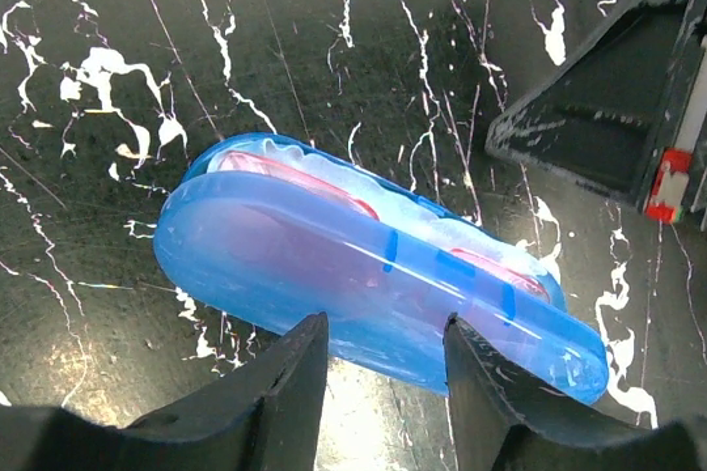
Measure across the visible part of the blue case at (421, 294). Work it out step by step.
Actual size ~ 14.9 cm
Opposite edges: (176, 190), (608, 373)
Size in pixels = sqrt((608 - 176)**2 + (373 - 190)**2) = 469 px
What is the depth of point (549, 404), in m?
0.084
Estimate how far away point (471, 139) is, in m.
0.225
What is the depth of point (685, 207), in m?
0.144
